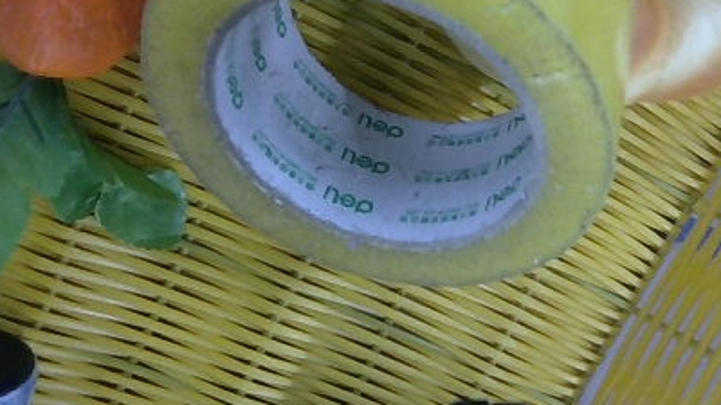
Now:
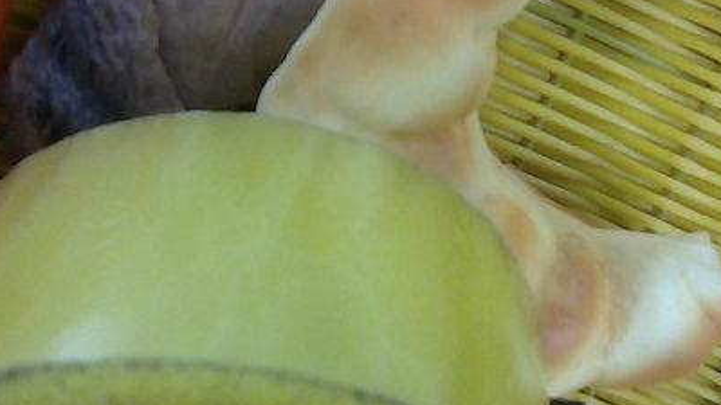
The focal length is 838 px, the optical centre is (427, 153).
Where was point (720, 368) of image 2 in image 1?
[717, 135]
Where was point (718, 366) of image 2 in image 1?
[716, 133]
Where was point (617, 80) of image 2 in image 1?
out of view
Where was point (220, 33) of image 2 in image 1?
out of view
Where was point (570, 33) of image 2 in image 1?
out of view
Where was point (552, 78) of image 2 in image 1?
out of view
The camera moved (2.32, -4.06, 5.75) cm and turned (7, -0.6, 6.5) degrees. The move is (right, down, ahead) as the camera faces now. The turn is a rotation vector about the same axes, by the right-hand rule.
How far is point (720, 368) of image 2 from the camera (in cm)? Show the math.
Match in image 1: (717, 135)
Lens distortion: small
With the camera's turn undone = (717, 135) rotated by (-7, 0.6, -6.5) degrees = (729, 204)
Shift in y = 204 - 368 = -164 px
Pixels from centre = 204 - 153 = 51 px
Depth = (focal length * move down - pixels from centre * move ahead) / shift = (838 * (-4.06) - 51 * 5.75) / (-164) = (-3402.28 - 293.25) / (-164) = -3695.53 / (-164) = 22.5 cm
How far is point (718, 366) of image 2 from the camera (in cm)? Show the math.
Match in image 1: (716, 133)
Lens distortion: small
With the camera's turn undone = (716, 133) rotated by (-7, 0.6, -6.5) degrees = (728, 202)
Shift in y = 202 - 366 = -164 px
Pixels from centre = 202 - 153 = 49 px
Depth = (focal length * move down - pixels from centre * move ahead) / shift = (838 * (-4.06) - 49 * 5.75) / (-164) = (-3402.28 - 281.75) / (-164) = -3684.03 / (-164) = 22.5 cm
